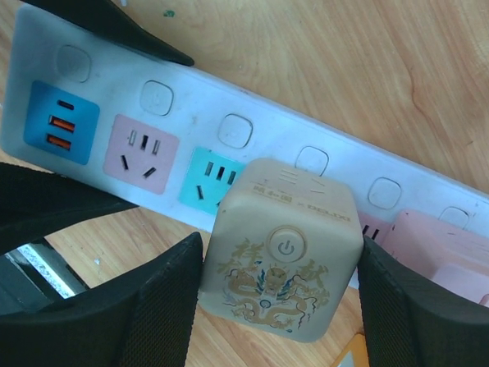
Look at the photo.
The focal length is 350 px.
Question: Suppose the pink adapter leans over sideways onto the beige cube plug. Which side of the pink adapter should be propped, right or left, camera's view?
Answer: left

Question: Suppose the pink adapter stays put and the gripper edges left from the camera's view. Does the gap between them shrink?
Answer: no

